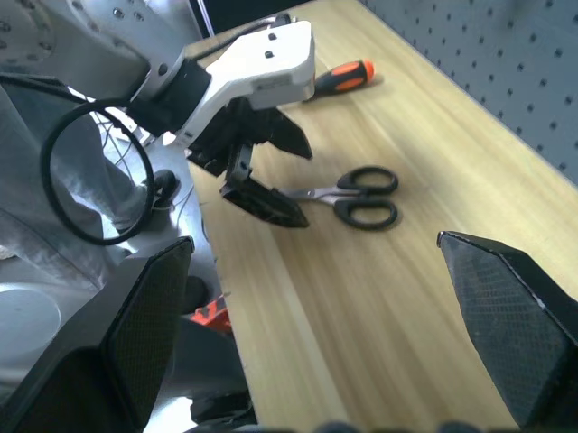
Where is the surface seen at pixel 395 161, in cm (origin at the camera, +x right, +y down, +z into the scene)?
(10.2, -5.0, 32.8)

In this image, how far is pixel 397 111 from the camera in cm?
36.6

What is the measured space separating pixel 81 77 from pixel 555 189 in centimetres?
34.4

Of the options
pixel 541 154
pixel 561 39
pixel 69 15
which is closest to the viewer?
pixel 69 15

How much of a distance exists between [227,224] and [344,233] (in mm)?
104

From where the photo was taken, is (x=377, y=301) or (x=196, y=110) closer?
(x=196, y=110)

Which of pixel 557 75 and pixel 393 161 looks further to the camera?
pixel 393 161

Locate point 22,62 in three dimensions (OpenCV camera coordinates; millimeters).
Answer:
(-130, -75, 174)

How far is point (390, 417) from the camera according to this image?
0.214m

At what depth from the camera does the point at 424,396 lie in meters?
0.217

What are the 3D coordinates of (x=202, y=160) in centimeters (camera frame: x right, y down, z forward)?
(-5.7, -3.8, 24.8)

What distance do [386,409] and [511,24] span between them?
30.3cm

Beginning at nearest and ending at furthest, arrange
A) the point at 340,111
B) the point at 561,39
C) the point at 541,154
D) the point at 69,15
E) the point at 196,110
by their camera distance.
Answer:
the point at 69,15 < the point at 196,110 < the point at 561,39 < the point at 541,154 < the point at 340,111

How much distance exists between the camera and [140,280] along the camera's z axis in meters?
0.074

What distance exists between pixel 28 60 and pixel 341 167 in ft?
0.798

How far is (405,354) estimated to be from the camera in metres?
0.233

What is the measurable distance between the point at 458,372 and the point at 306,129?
25.7 centimetres

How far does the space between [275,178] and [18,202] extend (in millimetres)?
593

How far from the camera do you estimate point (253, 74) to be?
197 mm

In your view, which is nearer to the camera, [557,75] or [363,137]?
[557,75]

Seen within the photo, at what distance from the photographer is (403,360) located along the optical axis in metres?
0.231

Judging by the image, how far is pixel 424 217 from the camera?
0.946 ft

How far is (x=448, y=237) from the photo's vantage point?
102 millimetres
